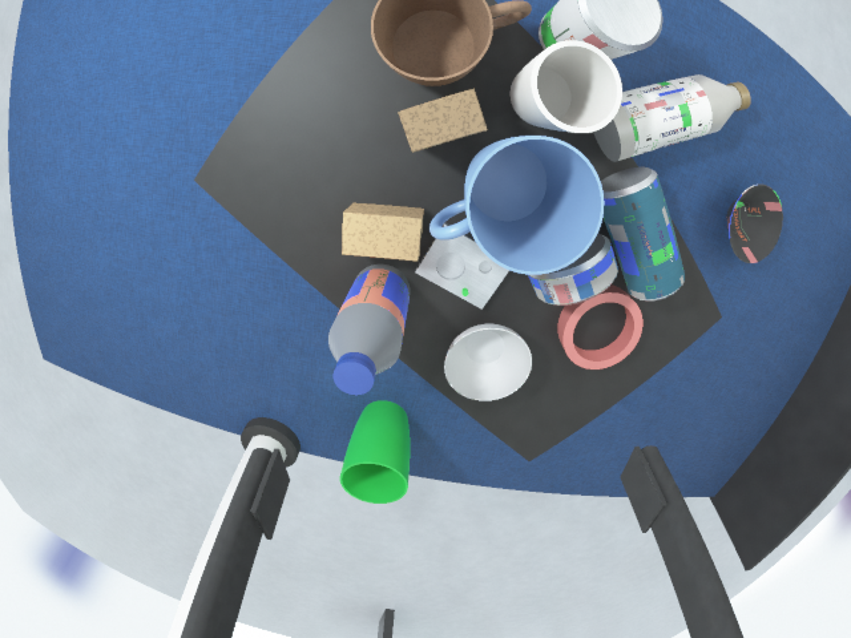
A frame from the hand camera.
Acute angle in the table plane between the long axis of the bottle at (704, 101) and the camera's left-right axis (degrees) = 23 deg
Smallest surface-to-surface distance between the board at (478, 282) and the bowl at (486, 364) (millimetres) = 16 mm
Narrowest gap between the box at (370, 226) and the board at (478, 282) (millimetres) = 8 mm
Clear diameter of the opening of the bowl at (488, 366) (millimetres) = 91 mm
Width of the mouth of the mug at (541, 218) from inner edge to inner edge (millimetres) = 92 mm
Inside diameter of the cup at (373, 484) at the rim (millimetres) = 71 mm
